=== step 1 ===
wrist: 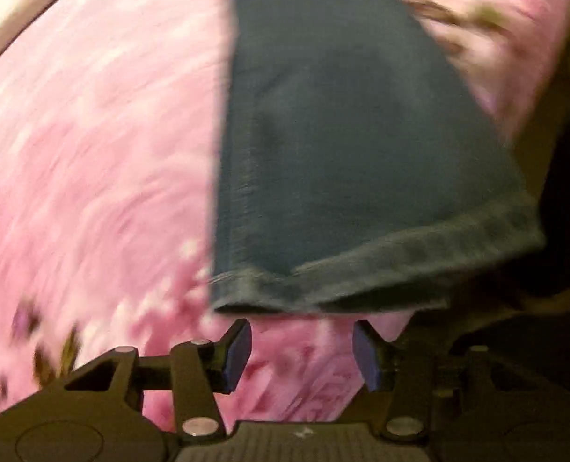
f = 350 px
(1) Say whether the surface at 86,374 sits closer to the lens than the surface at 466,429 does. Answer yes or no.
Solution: No
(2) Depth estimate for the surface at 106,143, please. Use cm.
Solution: ~27.5 cm
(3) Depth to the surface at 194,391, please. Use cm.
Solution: ~7.5 cm
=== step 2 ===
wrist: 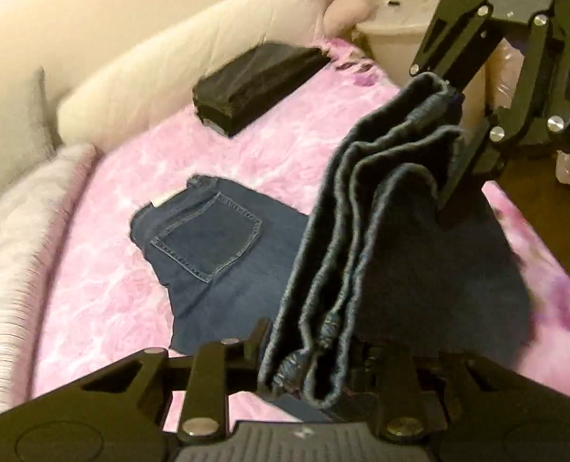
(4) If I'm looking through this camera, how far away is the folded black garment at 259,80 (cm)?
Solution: ~83.9 cm
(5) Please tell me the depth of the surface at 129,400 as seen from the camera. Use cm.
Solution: ~6.7 cm
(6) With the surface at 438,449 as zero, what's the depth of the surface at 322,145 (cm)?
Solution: ~59.2 cm
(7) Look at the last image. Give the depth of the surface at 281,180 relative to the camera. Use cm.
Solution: ~62.3 cm
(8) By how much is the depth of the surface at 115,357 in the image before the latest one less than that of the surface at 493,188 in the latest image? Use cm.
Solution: 32.5 cm
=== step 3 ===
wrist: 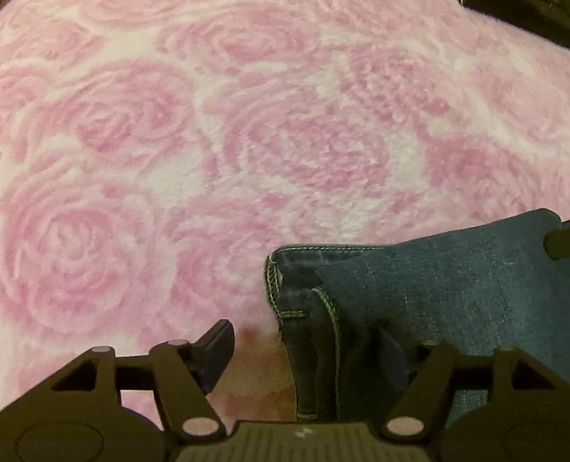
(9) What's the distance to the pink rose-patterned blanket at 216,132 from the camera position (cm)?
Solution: ~23.0 cm
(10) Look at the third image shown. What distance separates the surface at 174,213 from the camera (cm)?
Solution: ~21.3 cm
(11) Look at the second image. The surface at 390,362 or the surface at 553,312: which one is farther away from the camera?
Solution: The surface at 553,312
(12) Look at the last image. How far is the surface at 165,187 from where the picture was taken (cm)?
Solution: ~21.7 cm
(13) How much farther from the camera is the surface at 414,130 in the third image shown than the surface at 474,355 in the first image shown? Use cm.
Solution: 16.7 cm
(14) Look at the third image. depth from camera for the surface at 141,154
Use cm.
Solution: ~22.2 cm
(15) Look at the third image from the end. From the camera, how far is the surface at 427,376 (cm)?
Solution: ~7.8 cm
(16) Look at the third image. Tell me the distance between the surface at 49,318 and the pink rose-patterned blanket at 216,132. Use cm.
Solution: ~17.0 cm
